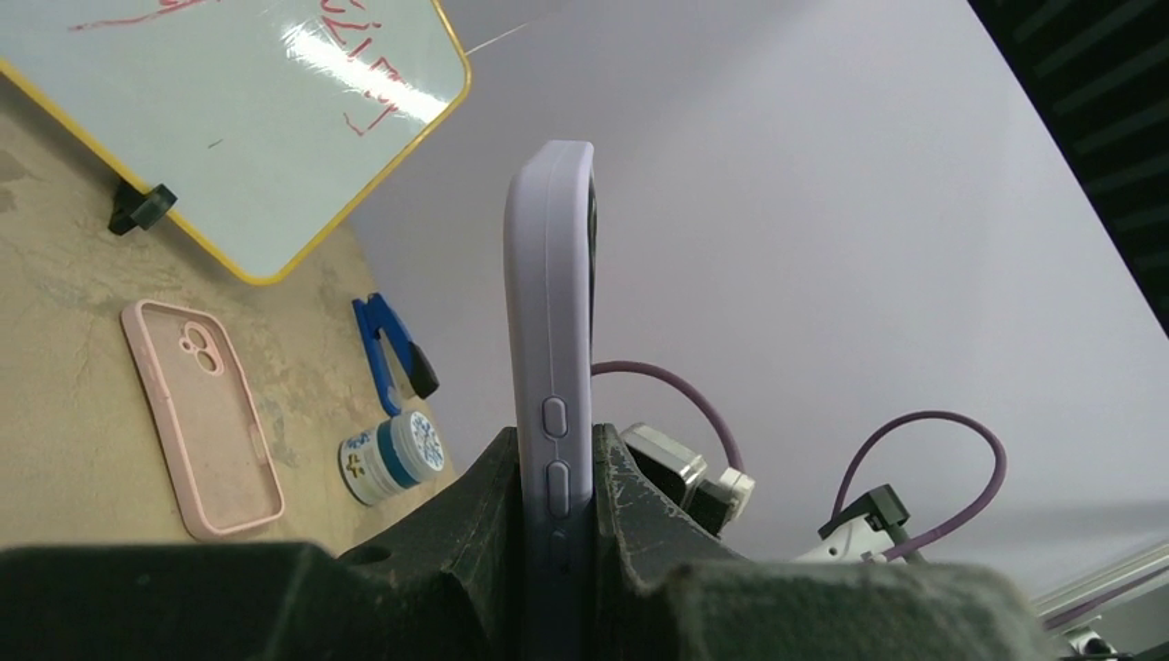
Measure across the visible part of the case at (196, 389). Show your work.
Physical size ~ 15.3 cm
Endpoints: (170, 305), (240, 530)
Size in pixels = sqrt((240 - 170)**2 + (530 - 305)**2) = 236 px
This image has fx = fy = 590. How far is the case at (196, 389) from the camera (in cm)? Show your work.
Distance from the camera = focal length * physical size / size in pixels = 590 * 15.3 / 236 = 38.2 cm
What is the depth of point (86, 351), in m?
0.311
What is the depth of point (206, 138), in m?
0.395
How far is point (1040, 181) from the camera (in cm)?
79.2
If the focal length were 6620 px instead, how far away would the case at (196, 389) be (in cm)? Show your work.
Distance from the camera = focal length * physical size / size in pixels = 6620 * 15.3 / 236 = 429.2 cm
